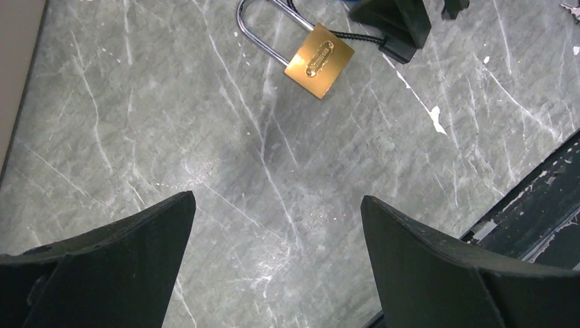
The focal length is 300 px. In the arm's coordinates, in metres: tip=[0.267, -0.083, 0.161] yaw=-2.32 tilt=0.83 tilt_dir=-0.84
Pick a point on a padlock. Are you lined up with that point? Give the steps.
Padlock: at (319, 60)
Where the gripper would land if lowered straight down: (268, 173)
Error right in the image: about 0.046 m
Error up in the image: about 0.110 m
Image right, in the arm's axes = (cos(yaw), sin(yaw)) = (cos(-2.32), sin(-2.32)) = (-0.681, -0.732)
Image up, in the arm's axes = (-sin(yaw), cos(yaw)) = (0.732, -0.681)
Move = error right * image right + error up * image up = 0.046 * (-0.681, -0.732) + 0.110 * (0.732, -0.681) = (0.049, -0.109) m
Target = tip + move = (0.267, -0.083) + (0.049, -0.109) = (0.316, -0.192) m
Length of the move = sqrt(0.049^2 + (-0.109)^2) = 0.120 m
Lined up (within 0.02 m)? 0.120 >= 0.02, so no
